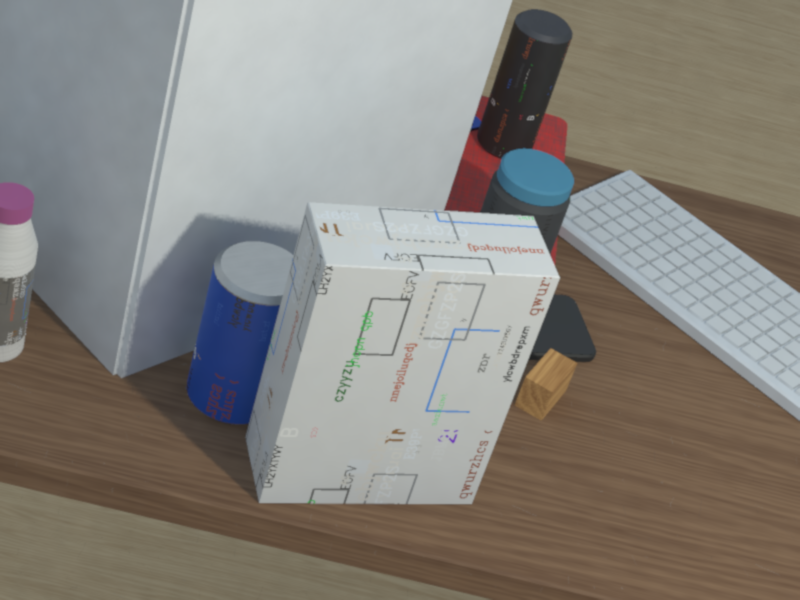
Longest visible extent of the can at (237, 329)? -> 13 cm
Please work out how wide the box at (396, 354) is. -> 17 cm
Who is nearer to the camera, the box at (396, 354) or the block at (545, 384)? -> the box
